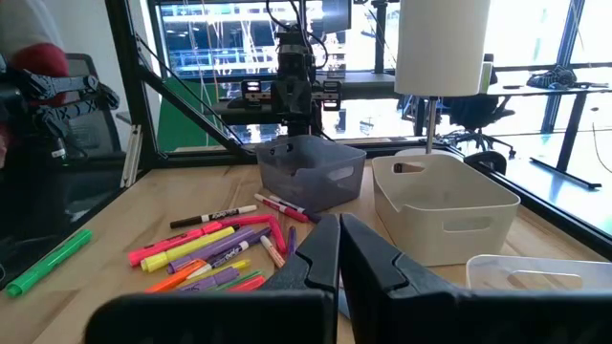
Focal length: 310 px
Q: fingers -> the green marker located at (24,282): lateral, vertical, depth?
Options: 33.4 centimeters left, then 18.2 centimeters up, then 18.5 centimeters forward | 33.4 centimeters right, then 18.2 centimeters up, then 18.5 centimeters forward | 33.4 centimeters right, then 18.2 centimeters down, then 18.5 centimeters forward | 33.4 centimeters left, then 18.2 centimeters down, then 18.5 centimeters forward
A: 33.4 centimeters left, then 18.2 centimeters down, then 18.5 centimeters forward
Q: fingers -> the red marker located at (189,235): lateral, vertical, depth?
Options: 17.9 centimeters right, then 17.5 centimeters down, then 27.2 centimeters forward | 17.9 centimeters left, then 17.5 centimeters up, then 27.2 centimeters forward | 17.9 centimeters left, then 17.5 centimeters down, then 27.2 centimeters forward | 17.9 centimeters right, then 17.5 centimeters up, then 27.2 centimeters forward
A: 17.9 centimeters left, then 17.5 centimeters down, then 27.2 centimeters forward
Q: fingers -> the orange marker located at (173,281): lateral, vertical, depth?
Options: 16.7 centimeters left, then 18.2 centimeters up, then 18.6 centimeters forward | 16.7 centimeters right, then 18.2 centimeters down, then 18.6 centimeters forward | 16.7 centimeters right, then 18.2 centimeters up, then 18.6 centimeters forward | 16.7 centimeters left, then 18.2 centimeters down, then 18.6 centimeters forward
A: 16.7 centimeters left, then 18.2 centimeters down, then 18.6 centimeters forward
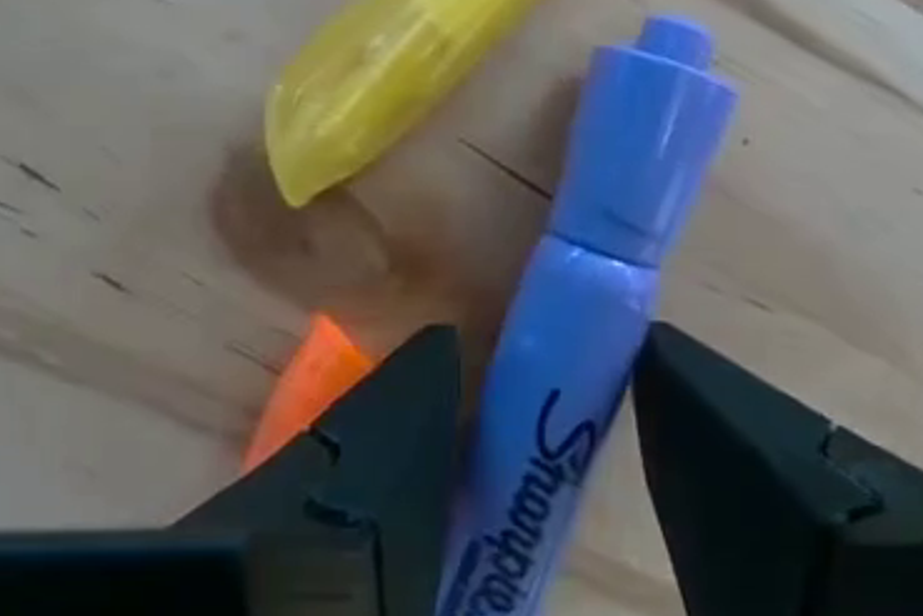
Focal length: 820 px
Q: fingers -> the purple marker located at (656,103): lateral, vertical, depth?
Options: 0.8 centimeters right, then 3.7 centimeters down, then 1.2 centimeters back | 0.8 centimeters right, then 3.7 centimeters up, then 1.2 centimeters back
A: 0.8 centimeters right, then 3.7 centimeters up, then 1.2 centimeters back
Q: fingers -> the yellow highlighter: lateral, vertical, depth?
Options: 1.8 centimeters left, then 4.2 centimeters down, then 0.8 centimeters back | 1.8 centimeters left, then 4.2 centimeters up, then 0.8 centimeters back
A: 1.8 centimeters left, then 4.2 centimeters up, then 0.8 centimeters back
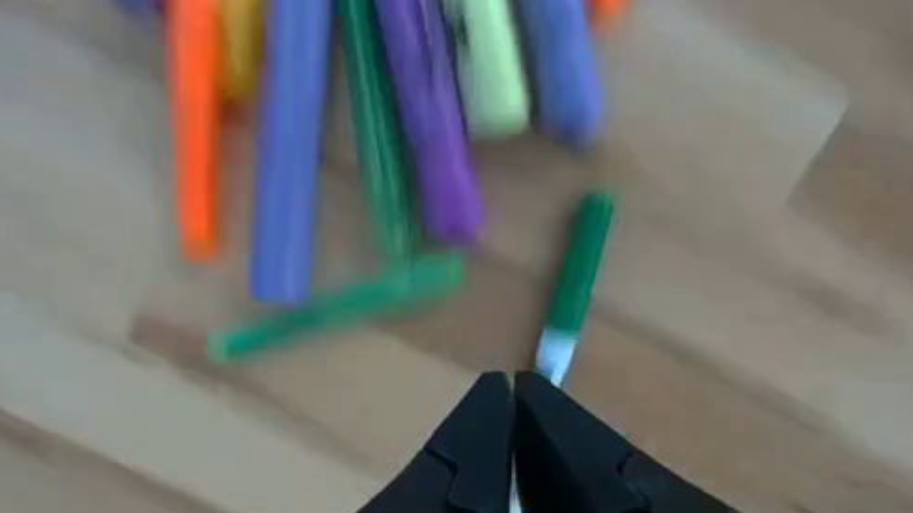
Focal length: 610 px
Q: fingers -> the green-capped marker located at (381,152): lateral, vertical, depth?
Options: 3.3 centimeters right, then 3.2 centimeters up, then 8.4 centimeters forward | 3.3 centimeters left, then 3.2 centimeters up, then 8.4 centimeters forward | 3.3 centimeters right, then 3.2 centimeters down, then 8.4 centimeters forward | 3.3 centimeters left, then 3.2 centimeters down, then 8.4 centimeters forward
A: 3.3 centimeters left, then 3.2 centimeters up, then 8.4 centimeters forward
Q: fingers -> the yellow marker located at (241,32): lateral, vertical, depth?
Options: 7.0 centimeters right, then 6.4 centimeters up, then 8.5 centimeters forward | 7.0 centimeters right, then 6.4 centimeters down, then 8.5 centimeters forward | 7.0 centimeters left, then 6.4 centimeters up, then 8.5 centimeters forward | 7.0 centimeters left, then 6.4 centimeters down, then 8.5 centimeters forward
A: 7.0 centimeters left, then 6.4 centimeters up, then 8.5 centimeters forward
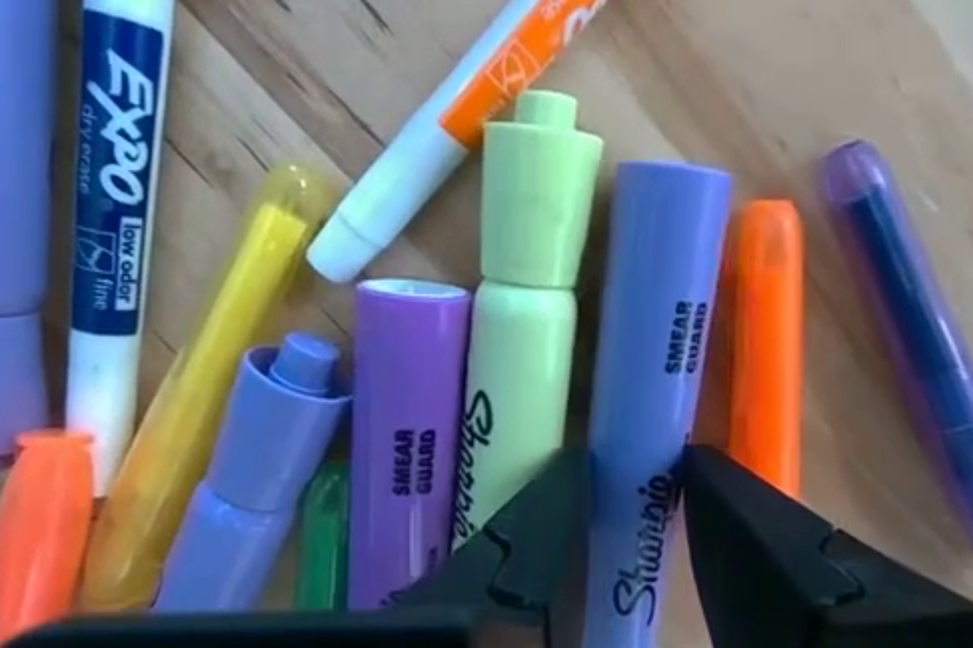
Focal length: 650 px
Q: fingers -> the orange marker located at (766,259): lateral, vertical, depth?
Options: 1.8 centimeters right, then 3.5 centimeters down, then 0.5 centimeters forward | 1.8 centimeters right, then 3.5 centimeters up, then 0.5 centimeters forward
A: 1.8 centimeters right, then 3.5 centimeters up, then 0.5 centimeters forward
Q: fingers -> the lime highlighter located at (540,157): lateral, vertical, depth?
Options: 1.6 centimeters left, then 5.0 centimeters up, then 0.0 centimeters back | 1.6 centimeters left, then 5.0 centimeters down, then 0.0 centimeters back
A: 1.6 centimeters left, then 5.0 centimeters up, then 0.0 centimeters back
